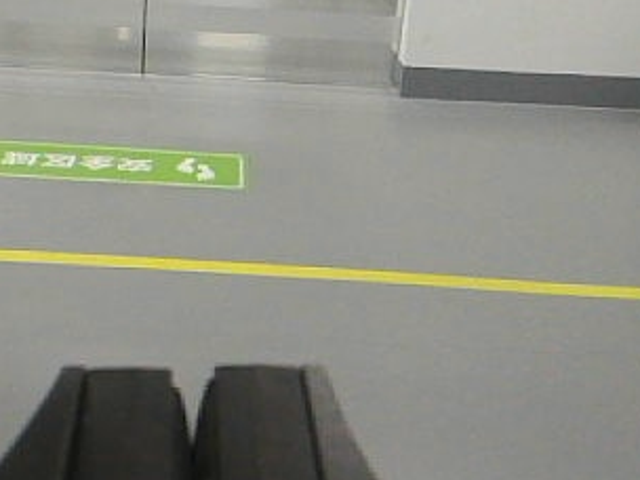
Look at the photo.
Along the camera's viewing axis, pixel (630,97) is 369.2 cm out.
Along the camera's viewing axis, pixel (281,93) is 351.2 cm out.
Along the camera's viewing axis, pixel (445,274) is 233.8 cm out.
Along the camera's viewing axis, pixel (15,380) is 177.8 cm out.
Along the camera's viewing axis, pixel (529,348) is 208.5 cm out.
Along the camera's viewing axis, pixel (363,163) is 294.8 cm out.
